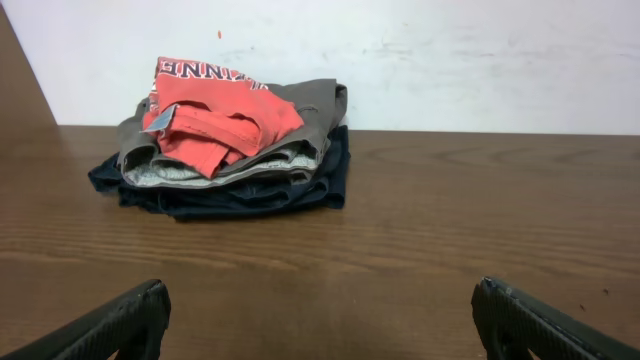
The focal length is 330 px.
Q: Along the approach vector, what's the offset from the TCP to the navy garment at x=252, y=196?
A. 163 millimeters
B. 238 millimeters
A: B
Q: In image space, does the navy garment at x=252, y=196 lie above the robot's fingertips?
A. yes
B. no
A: A
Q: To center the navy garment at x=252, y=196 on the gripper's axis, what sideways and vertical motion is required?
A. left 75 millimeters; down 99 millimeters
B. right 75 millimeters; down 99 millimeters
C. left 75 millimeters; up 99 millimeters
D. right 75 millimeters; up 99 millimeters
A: A
